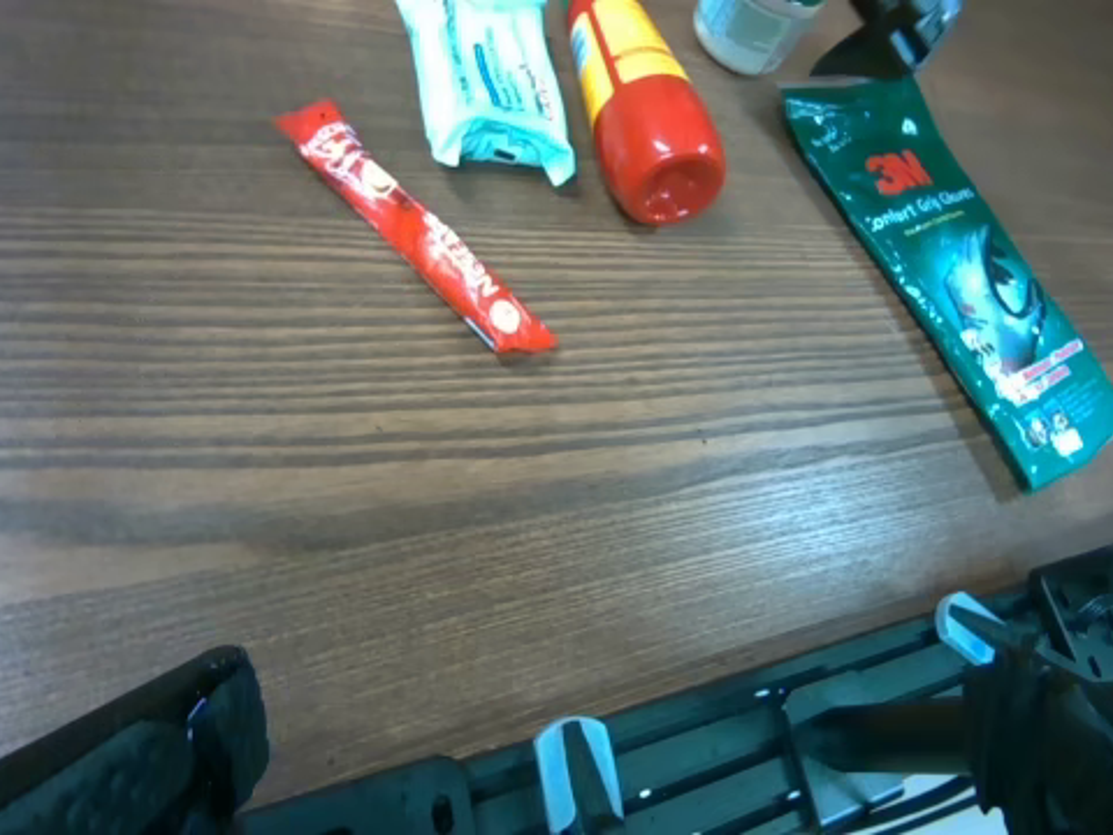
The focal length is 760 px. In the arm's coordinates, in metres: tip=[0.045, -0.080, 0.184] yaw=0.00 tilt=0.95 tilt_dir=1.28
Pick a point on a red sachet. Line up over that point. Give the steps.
Red sachet: at (425, 242)
Going straight down, the gripper lands at: (403, 737)
Error right in the picture ≈ -0.019 m (as if seen from straight overhead; perspective puts the point's pixel right of the landing spot)
Error up in the picture ≈ 0.199 m
Picture right, in the arm's axes = (cos(yaw), sin(yaw)) = (cos(0.00), sin(0.00)) = (1.000, 0.000)
Picture up, in the arm's axes = (-sin(yaw), cos(yaw)) = (0.000, 1.000)
Move = error right × picture right + error up × picture up = -0.019 × (1.000, 0.000) + 0.199 × (0.000, 1.000) = (-0.019, 0.199) m
New position = tip + move = (0.045, -0.080) + (-0.019, 0.199) = (0.026, 0.119) m
Length of the move = √((-0.019)² + 0.199²) = 0.200 m
Lined up to begin with (within 0.02 m)? 0.200 ≥ 0.02, so no
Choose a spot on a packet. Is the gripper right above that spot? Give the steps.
Packet: at (488, 77)
Going straight down, the gripper lands at: (403, 737)
Error right in the picture ≈ -0.004 m
Error up in the picture ≈ 0.288 m
Picture right, in the arm's axes = (cos(yaw), sin(yaw)) = (cos(0.00), sin(0.00)) = (1.000, 0.000)
Picture up, in the arm's axes = (-sin(yaw), cos(yaw)) = (0.000, 1.000)
Move = error right × picture right + error up × picture up = -0.004 × (1.000, 0.000) + 0.288 × (0.000, 1.000) = (-0.004, 0.288) m
New position = tip + move = (0.045, -0.080) + (-0.004, 0.288) = (0.041, 0.208) m
Length of the move = √((-0.004)² + 0.288²) = 0.288 m
Lined up (within 0.02 m)? 0.288 ≥ 0.02, so no
